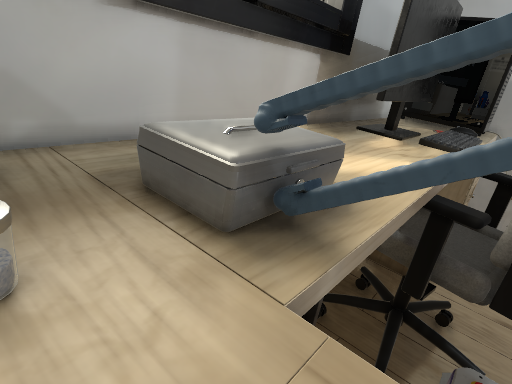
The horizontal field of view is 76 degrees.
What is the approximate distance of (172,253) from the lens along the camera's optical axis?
0.294 metres

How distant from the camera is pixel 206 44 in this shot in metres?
0.658

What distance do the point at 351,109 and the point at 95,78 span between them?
101.2 cm

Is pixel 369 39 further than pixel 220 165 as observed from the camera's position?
Yes

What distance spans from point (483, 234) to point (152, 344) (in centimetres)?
128.3

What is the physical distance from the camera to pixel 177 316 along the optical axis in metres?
0.227

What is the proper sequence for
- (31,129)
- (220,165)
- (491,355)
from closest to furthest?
1. (220,165)
2. (31,129)
3. (491,355)

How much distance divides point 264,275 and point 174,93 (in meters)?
0.475

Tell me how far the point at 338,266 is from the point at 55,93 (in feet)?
1.528

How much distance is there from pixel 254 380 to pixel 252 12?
704 mm

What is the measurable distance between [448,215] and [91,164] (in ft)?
2.470

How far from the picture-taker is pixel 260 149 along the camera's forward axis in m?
0.354

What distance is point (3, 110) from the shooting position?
1.455 ft

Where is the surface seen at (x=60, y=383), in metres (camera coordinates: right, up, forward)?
(-0.103, -0.101, 0.172)

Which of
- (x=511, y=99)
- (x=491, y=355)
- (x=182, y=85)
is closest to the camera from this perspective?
(x=182, y=85)

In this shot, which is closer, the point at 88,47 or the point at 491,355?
the point at 88,47

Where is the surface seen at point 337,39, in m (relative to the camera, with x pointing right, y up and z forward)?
(0.247, 0.463, 0.992)

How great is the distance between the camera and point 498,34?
218 millimetres

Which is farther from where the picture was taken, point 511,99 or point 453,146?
point 511,99

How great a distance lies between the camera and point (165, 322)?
220 mm

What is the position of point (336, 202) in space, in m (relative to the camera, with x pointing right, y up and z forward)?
(0.078, -0.010, 0.318)

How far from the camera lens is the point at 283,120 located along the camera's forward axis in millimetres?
336

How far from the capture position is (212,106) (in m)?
0.729
